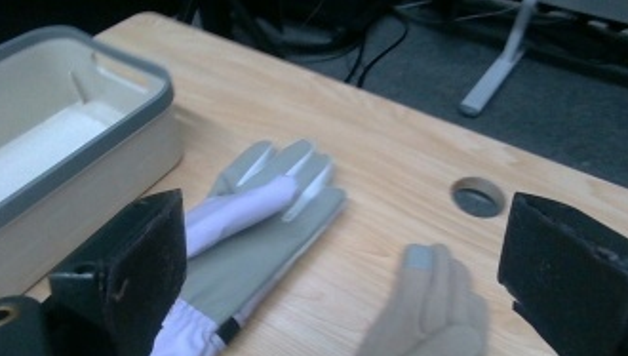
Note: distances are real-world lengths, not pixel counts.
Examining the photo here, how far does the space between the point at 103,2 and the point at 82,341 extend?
53.15 inches

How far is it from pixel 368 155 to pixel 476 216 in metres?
0.118

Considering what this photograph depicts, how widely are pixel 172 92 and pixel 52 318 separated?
1.054 ft

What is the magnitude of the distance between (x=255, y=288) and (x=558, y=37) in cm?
188.5

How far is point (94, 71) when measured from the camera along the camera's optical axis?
16.91 inches

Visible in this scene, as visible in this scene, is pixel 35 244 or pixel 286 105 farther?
pixel 286 105

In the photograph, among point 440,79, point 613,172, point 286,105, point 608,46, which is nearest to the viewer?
point 286,105

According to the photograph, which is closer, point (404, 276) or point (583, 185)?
point (404, 276)

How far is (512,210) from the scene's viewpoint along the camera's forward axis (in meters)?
0.090

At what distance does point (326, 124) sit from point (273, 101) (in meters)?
0.072

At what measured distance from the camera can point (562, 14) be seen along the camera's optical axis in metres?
1.821

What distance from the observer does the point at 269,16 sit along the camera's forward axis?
1509 mm

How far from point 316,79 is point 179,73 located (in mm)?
171

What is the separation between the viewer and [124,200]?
362mm

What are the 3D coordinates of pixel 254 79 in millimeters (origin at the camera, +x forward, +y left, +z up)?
(510, 74, 121)

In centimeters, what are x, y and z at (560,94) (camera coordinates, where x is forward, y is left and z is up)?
(149.0, -86.8, 29.4)

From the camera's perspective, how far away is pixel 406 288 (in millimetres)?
303

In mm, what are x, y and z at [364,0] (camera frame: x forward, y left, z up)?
(1653, -196, 692)

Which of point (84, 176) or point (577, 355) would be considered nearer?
point (577, 355)

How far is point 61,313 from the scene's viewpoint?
6.1 cm

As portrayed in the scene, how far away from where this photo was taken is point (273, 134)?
444 mm

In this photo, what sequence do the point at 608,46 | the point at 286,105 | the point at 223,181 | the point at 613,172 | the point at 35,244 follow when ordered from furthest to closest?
1. the point at 608,46
2. the point at 613,172
3. the point at 286,105
4. the point at 223,181
5. the point at 35,244

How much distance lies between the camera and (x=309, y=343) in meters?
0.291
